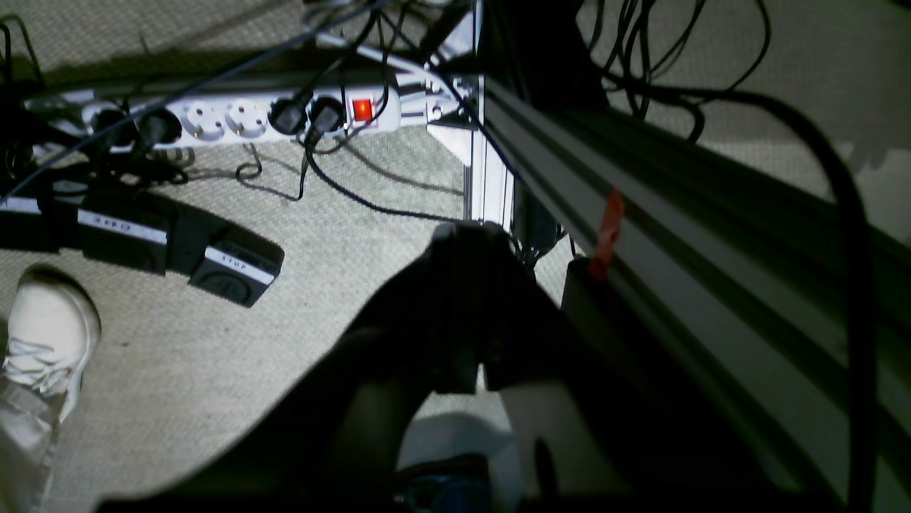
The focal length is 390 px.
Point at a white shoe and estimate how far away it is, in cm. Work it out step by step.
Position in the image: (55, 325)
Edges: (31, 388), (70, 279)
Apparent span = √((70 − 31)² + (388 − 279)²) = 116 px
Actual span ≈ 17.8 cm
Distance = focal length × actual span / apparent span = 390 × 17.8 / 116 = 59.8 cm
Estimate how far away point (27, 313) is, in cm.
53.2
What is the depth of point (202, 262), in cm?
56.9
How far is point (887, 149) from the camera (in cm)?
71.5
